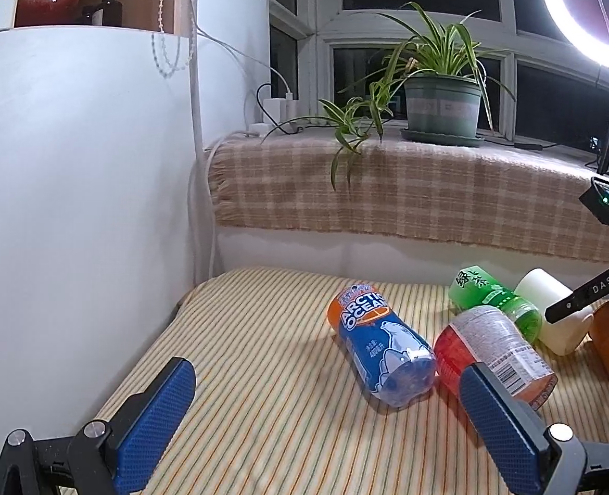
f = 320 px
how far between the surface at (147, 458) and the surface at (253, 278)
(in mm) Answer: Measured point to point, the surface at (147, 458) and the surface at (253, 278) are 423 millimetres apart.
Need depth of the surface at (275, 398) from the camera. (in mm) Answer: The surface at (275, 398) appears at a camera distance of 267 millimetres.
distance from the surface at (408, 206) to the surface at (573, 281) in mm? Answer: The actual distance between the surface at (408, 206) and the surface at (573, 281) is close to 307 millimetres.
How much greater is the camera distance to the surface at (573, 281) than to the surface at (110, 189) in mm? Answer: Seen from the camera, the surface at (573, 281) lies further off than the surface at (110, 189) by about 51 millimetres.
